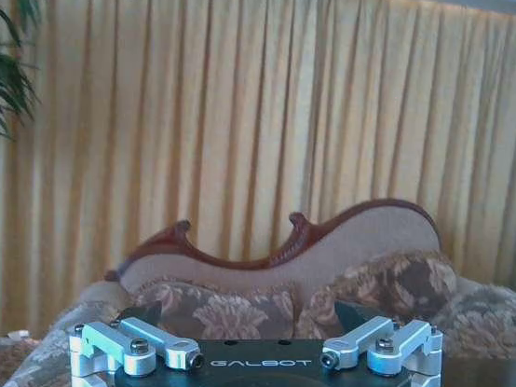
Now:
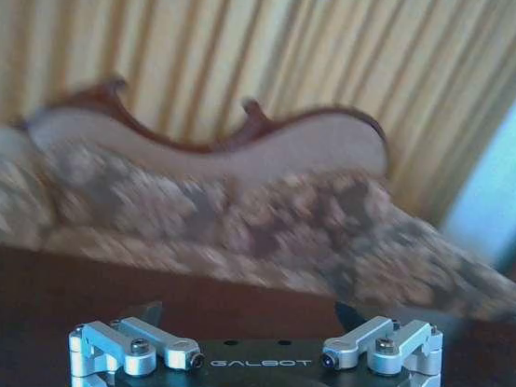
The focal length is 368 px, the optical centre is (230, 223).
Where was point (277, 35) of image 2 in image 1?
[304, 157]
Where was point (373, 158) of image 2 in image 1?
[424, 237]
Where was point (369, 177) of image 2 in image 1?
[426, 256]
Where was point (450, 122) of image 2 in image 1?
[493, 187]
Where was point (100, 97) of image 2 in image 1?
[169, 239]
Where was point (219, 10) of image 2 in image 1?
[252, 151]
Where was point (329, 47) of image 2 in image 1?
[352, 154]
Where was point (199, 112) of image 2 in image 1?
[253, 233]
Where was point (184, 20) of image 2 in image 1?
[226, 165]
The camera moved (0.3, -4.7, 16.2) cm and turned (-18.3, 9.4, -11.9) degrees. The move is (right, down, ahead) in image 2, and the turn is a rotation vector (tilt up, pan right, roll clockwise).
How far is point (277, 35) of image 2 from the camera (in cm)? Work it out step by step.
In image 1: (304, 157)
Lens distortion: small
With the camera's turn undone = (304, 157) rotated by (18.3, -9.4, 11.9) degrees = (273, 40)
Shift in y = 40 - 35 = 5 px, too small to triangulate
Depth by eye ≈ 193.6 cm
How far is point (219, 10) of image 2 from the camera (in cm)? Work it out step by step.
In image 1: (252, 151)
Lens distortion: small
With the camera's turn undone = (252, 151) rotated by (18.3, -9.4, 11.9) degrees = (220, 17)
Shift in y = 17 - 10 = 7 px, too small to triangulate
Depth by eye ≈ 184.9 cm
